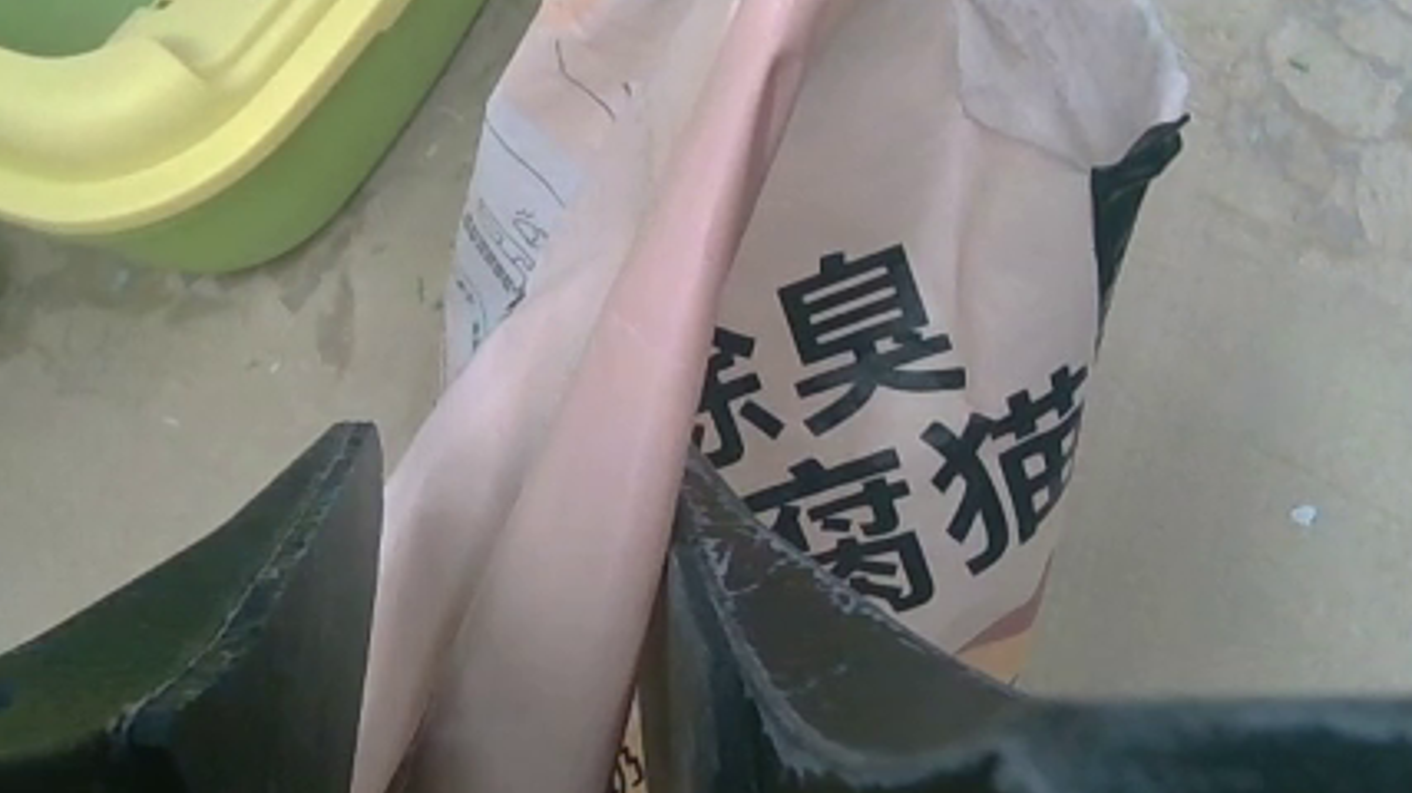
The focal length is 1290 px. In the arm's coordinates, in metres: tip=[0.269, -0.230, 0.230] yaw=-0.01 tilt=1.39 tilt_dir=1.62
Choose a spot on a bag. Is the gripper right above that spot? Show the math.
Bag: pixel (993, 104)
Going straight down, the gripper lands at: (760, 751)
Gap right in the image ≈ 0.063 m
Gap up in the image ≈ 0.051 m
Image right, in the arm's axes = (cos(yaw), sin(yaw)) = (cos(-0.01), sin(-0.01)) = (1.000, -0.010)
Image up, in the arm's axes = (-sin(yaw), cos(yaw)) = (0.010, 1.000)
Move = gap right × image right + gap up × image up = 0.063 × (1.000, -0.010) + 0.051 × (0.010, 1.000) = (0.064, 0.050) m
New position = tip + move = (0.269, -0.230) + (0.064, 0.050) = (0.333, -0.180) m
Distance to move = √(0.064² + 0.050²) = 0.081 m
Lined up (within 0.02 m)? 0.081 ≥ 0.02, so no
